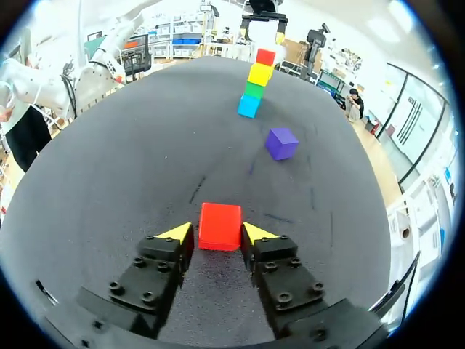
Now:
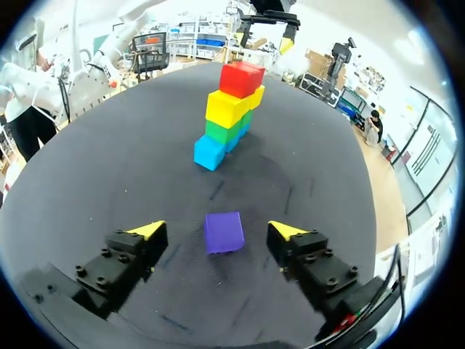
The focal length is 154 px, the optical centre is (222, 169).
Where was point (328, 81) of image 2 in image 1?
[306, 66]
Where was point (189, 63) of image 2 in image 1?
[168, 63]
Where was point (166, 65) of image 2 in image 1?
[149, 67]
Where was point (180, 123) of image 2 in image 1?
[212, 94]
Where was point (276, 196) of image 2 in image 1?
[297, 132]
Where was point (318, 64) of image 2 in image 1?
[294, 51]
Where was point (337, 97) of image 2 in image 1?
[315, 80]
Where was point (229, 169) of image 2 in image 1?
[262, 118]
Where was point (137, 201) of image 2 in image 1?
[208, 137]
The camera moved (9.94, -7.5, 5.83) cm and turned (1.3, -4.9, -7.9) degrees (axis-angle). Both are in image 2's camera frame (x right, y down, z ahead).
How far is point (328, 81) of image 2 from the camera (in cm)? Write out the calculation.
In image 1: (306, 66)
Lens distortion: too large to triangulate
Depth ≈ 162.9 cm
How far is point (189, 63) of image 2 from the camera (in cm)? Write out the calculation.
In image 1: (168, 63)
Lens distortion: too large to triangulate
Depth ≈ 262.3 cm
